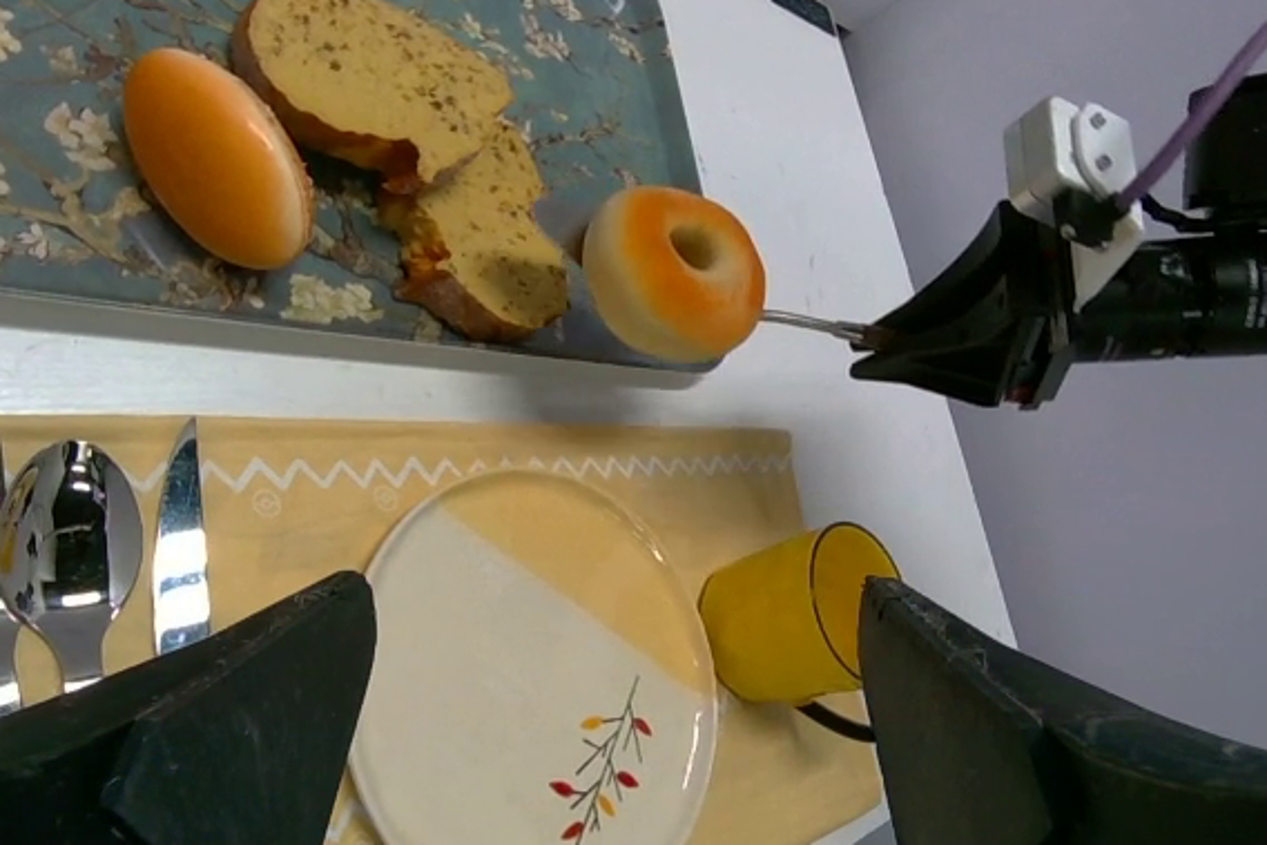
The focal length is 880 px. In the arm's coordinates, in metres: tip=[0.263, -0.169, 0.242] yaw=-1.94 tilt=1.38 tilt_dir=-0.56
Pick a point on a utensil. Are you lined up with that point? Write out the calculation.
Utensil: at (72, 531)
Where the gripper would land, going straight down: (175, 733)
Error right in the image ≈ -0.049 m
Error up in the image ≈ 0.055 m
Image right, in the arm's axes = (cos(yaw), sin(yaw)) = (cos(-1.94), sin(-1.94)) = (-0.361, -0.933)
Image up, in the arm's axes = (-sin(yaw), cos(yaw)) = (0.933, -0.361)
Move = error right × image right + error up × image up = -0.049 × (-0.361, -0.933) + 0.055 × (0.933, -0.361) = (0.069, 0.026) m
Goal = tip + move = (0.263, -0.169) + (0.069, 0.026) = (0.332, -0.143) m
Distance to move = √(0.069² + 0.026²) = 0.074 m
Lined up (within 0.02 m)? 0.074 ≥ 0.02, so no
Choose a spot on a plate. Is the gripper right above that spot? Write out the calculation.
Plate: at (534, 745)
Where the gripper would land, going straight down: (175, 733)
Error right in the image ≈ 0.149 m
Error up in the image ≈ 0.011 m
Image right, in the arm's axes = (cos(yaw), sin(yaw)) = (cos(-1.94), sin(-1.94)) = (-0.361, -0.933)
Image up, in the arm's axes = (-sin(yaw), cos(yaw)) = (0.933, -0.361)
Move = error right × image right + error up × image up = 0.149 × (-0.361, -0.933) + 0.011 × (0.933, -0.361) = (-0.044, -0.143) m
Goal = tip + move = (0.263, -0.169) + (-0.044, -0.143) = (0.219, -0.312) m
Distance to move = √((-0.044)² + (-0.143)²) = 0.150 m
Lined up (within 0.02 m)? 0.150 ≥ 0.02, so no
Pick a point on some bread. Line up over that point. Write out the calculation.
Bread: at (371, 85)
Where the gripper would land, going straight down: (175, 733)
Error right in the image ≈ 0.008 m
Error up in the image ≈ 0.268 m
Image right, in the arm's axes = (cos(yaw), sin(yaw)) = (cos(-1.94), sin(-1.94)) = (-0.361, -0.933)
Image up, in the arm's axes = (-sin(yaw), cos(yaw)) = (0.933, -0.361)
Move = error right × image right + error up × image up = 0.008 × (-0.361, -0.933) + 0.268 × (0.933, -0.361) = (0.247, -0.104) m
Goal = tip + move = (0.263, -0.169) + (0.247, -0.104) = (0.510, -0.273) m
Distance to move = √(0.247² + (-0.104)²) = 0.268 m
Lined up before the move (within 0.02 m)? 0.268 ≥ 0.02, so no
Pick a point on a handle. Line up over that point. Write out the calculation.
Handle: at (817, 712)
Where the gripper would land, going straight down: (175, 733)
Error right in the image ≈ 0.339 m
Error up in the image ≈ 0.046 m
Image right, in the arm's axes = (cos(yaw), sin(yaw)) = (cos(-1.94), sin(-1.94)) = (-0.361, -0.933)
Image up, in the arm's axes = (-sin(yaw), cos(yaw)) = (0.933, -0.361)
Move = error right × image right + error up × image up = 0.339 × (-0.361, -0.933) + 0.046 × (0.933, -0.361) = (-0.079, -0.333) m
Goal = tip + move = (0.263, -0.169) + (-0.079, -0.333) = (0.184, -0.502) m
Distance to move = √((-0.079)² + (-0.333)²) = 0.342 m
Lined up before the move (within 0.02 m)? 0.342 ≥ 0.02, so no
